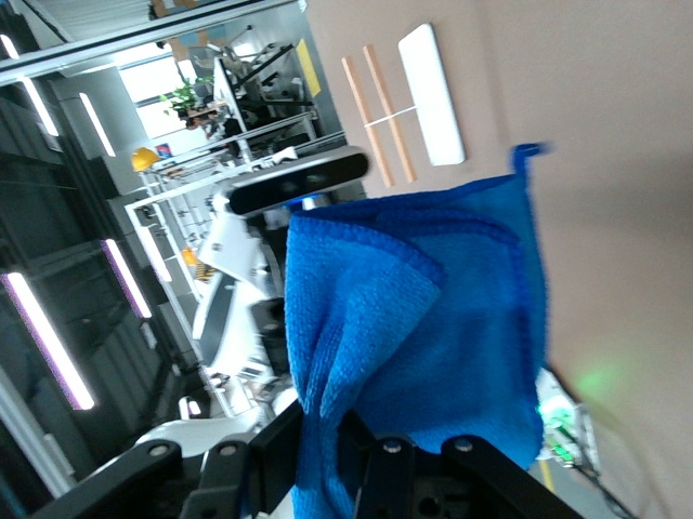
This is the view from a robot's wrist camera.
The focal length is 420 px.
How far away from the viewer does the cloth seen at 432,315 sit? around 143 mm
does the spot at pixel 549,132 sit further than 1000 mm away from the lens no
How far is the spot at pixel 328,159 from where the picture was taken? around 250 mm
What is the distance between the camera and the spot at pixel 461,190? around 151 mm
